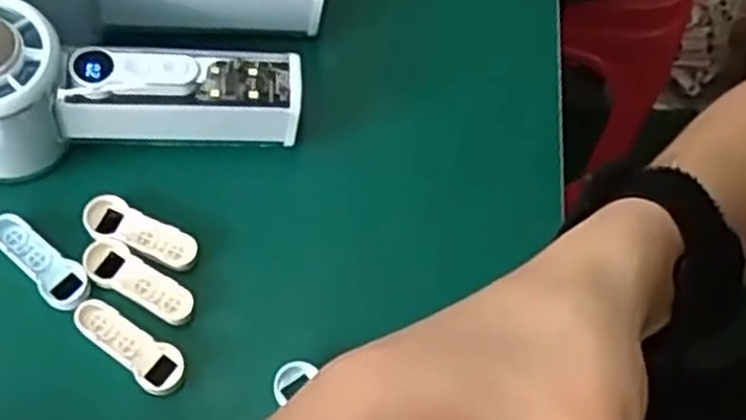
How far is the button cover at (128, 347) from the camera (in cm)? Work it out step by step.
Endpoints: (73, 313), (180, 382)
Real size ≈ 5.1 cm
Apparent size = √((180 - 73)² + (382 - 313)²) = 127 px
Focal length ≈ 810 px
Depth = focal length · real size / apparent size = 810 · 5.1 / 127 = 32.5 cm
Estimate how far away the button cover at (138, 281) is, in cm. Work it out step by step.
Endpoints: (84, 251), (192, 309)
Real size ≈ 5.1 cm
Apparent size = √((192 - 84)² + (309 - 251)²) = 123 px
Depth = focal length · real size / apparent size = 810 · 5.1 / 123 = 33.6 cm
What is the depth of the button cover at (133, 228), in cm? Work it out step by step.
Endpoints: (84, 208), (197, 254)
Real size ≈ 5.2 cm
Apparent size = √((197 - 84)² + (254 - 208)²) = 122 px
Depth = focal length · real size / apparent size = 810 · 5.2 / 122 = 34.5 cm
